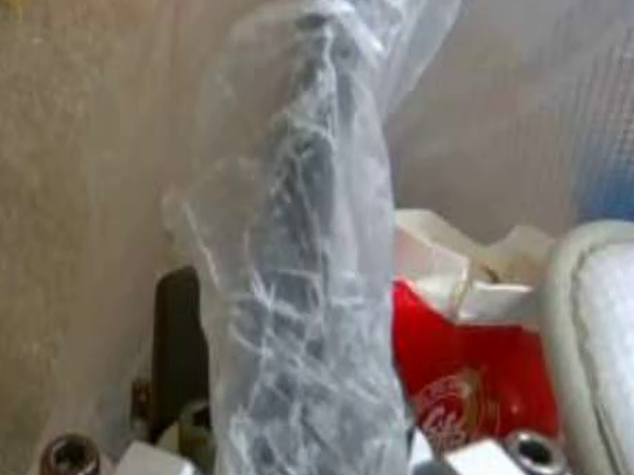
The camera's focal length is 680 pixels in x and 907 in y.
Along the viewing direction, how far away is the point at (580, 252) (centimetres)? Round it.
20 cm
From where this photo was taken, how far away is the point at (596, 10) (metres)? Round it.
0.21 m
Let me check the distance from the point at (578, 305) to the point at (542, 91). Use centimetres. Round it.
6 cm
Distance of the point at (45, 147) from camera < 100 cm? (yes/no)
Yes
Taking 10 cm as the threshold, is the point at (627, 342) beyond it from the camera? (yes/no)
Yes
